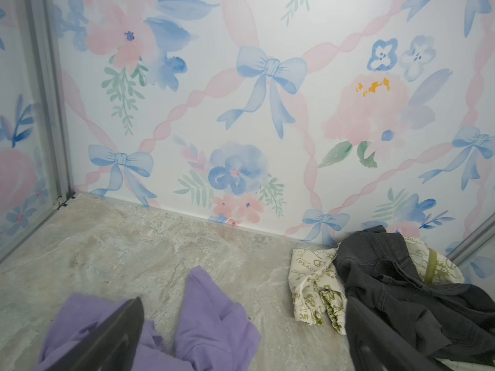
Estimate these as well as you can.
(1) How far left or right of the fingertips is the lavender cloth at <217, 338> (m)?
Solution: About 0.037 m left.
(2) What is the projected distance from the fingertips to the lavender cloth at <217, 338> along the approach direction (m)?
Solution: Roughly 0.135 m.
